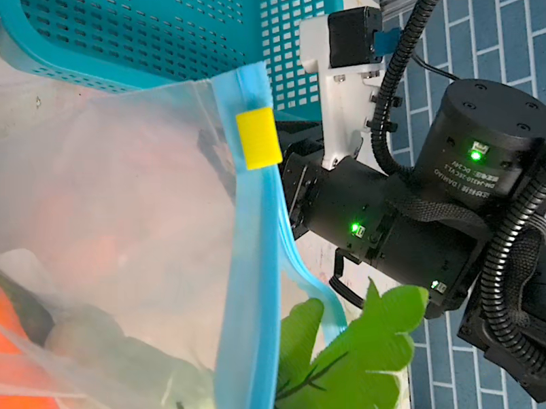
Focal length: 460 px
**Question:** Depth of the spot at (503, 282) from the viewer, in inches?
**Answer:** 9.4 in

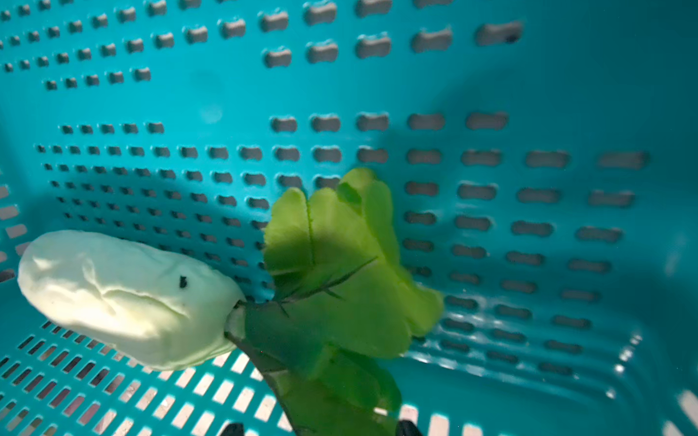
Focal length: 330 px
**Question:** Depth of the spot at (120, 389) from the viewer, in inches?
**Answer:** 5.3 in

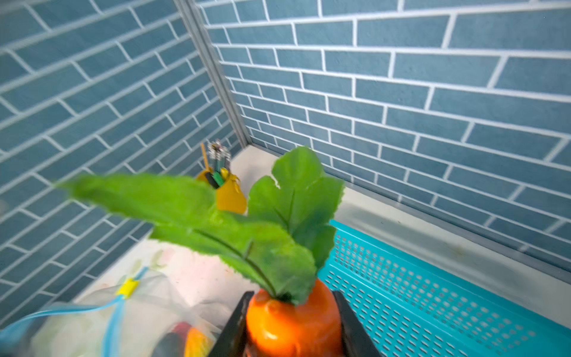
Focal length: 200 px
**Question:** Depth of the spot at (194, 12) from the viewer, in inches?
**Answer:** 20.0 in

